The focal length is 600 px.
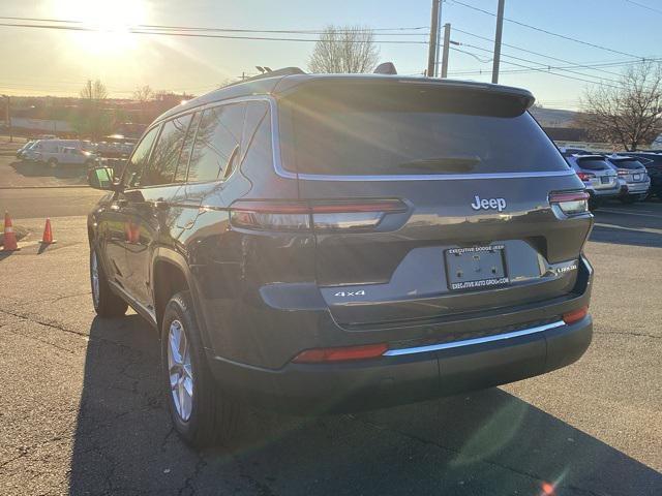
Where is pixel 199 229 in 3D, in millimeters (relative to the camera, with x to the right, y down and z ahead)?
(-655, -90, 2984)

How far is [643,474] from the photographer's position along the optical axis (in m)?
3.00

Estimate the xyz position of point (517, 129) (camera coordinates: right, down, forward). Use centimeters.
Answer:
(102, -65, 328)

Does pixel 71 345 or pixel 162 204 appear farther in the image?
pixel 71 345

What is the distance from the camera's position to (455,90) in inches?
121

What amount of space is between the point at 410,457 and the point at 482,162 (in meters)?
1.58

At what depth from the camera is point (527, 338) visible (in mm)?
2910

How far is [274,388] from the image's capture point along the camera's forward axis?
2607 mm

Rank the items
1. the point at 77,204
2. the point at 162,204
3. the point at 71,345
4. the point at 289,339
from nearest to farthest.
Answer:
the point at 289,339 < the point at 162,204 < the point at 71,345 < the point at 77,204

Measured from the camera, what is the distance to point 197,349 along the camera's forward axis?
3033 millimetres

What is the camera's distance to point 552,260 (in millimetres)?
3100

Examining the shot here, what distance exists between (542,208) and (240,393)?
1725mm

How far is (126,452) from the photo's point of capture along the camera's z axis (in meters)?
3.24

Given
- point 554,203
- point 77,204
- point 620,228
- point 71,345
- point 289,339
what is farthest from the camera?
point 77,204

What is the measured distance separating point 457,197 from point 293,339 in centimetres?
98

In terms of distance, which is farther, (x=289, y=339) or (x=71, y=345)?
(x=71, y=345)

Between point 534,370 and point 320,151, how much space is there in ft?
4.94

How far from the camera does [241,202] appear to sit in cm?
267

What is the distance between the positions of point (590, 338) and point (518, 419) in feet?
2.38

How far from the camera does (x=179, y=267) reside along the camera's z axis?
10.5ft

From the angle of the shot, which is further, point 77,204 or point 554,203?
point 77,204

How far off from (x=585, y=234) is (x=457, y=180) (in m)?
0.95

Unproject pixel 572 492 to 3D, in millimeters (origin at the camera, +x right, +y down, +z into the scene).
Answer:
(1148, 1163, 2854)
